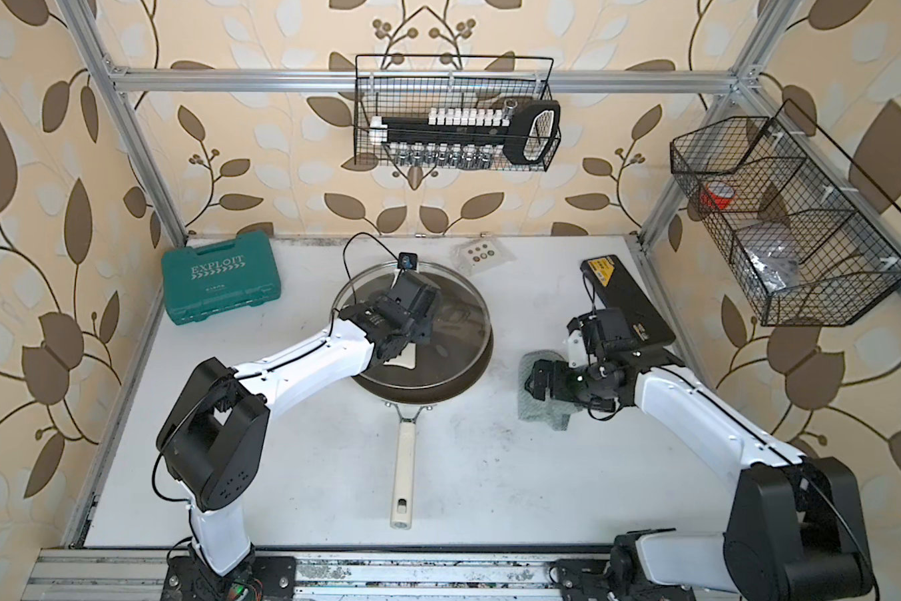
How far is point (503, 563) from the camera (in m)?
0.78
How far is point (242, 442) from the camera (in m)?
0.46
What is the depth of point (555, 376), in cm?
79.5
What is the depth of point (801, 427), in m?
0.81
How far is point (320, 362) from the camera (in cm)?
55.7
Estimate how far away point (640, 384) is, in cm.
60.5
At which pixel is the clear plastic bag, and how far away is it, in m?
(776, 264), 0.739 m
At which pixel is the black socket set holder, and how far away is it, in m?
(527, 131), 0.851 m
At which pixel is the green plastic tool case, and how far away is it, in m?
(207, 278), 1.085 m
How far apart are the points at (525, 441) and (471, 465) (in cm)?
11.3
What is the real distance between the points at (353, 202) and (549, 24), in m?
0.55
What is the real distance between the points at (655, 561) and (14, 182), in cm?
103.1
